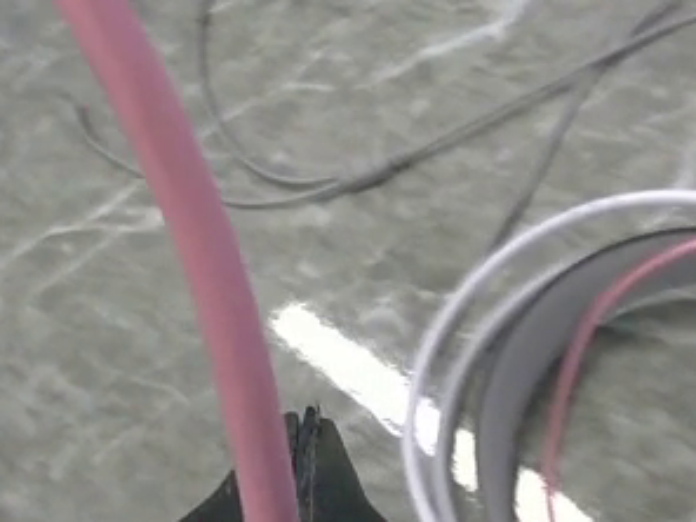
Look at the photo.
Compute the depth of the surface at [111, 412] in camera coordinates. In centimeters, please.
about 43.5 cm
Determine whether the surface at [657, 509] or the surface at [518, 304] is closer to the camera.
the surface at [657, 509]
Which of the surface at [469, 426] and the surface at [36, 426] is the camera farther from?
the surface at [36, 426]
